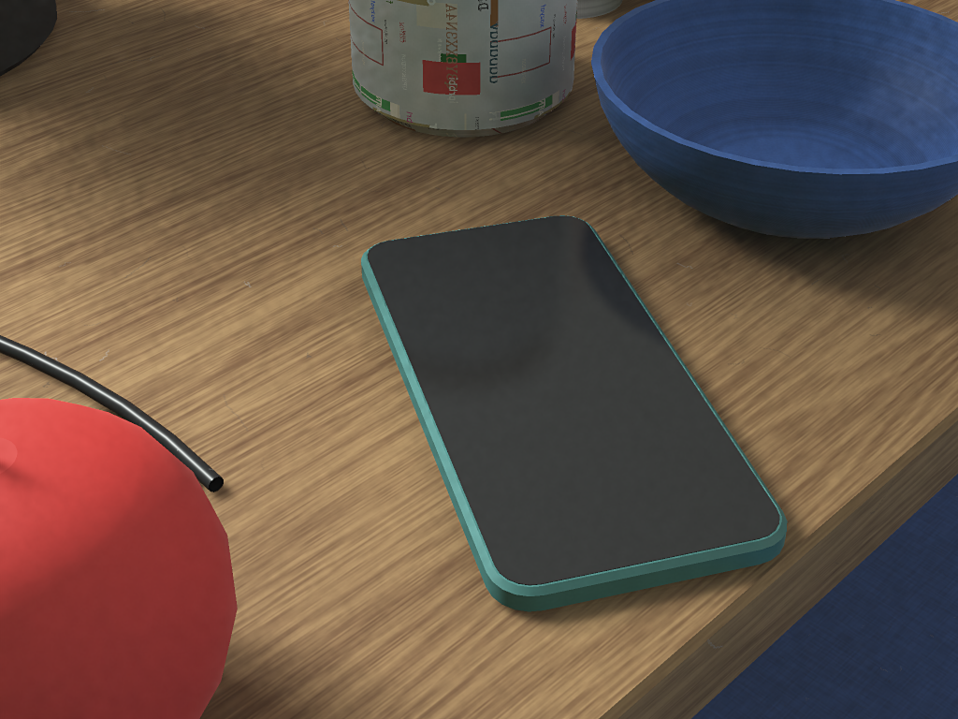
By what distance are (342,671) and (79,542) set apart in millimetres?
86

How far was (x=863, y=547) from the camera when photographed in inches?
14.86

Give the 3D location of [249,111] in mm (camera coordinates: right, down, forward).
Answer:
(-85, -92, 528)

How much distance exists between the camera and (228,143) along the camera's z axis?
0.508 m

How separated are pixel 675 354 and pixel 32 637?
208 mm

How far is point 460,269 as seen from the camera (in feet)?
1.408

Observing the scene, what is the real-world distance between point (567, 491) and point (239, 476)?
0.278 ft

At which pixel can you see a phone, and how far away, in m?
(563,417), 0.373 m

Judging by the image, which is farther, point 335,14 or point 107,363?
point 335,14

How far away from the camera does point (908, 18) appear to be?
499mm

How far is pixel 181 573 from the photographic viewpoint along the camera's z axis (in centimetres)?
26.0

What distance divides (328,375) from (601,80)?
13.3 cm

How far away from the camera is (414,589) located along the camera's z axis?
1.098 ft

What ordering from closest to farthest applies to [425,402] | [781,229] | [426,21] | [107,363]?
[425,402]
[107,363]
[781,229]
[426,21]

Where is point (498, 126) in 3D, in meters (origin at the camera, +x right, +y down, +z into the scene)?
(0.007, -0.083, 0.506)

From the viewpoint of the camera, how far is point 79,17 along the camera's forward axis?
595mm

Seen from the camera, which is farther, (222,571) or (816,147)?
(816,147)

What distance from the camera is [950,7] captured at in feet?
1.998
